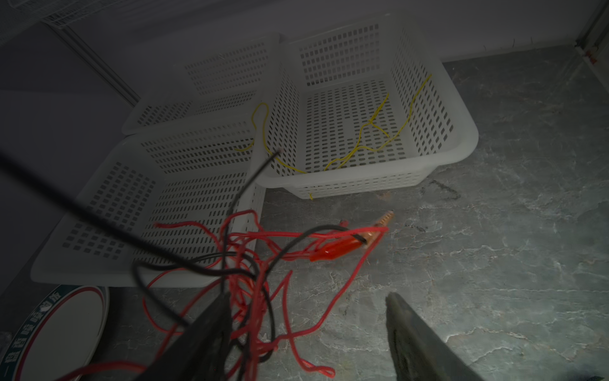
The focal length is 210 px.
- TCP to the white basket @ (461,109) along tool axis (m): 0.188
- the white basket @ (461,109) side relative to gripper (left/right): right
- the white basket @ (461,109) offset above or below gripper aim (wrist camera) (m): up: 0.049
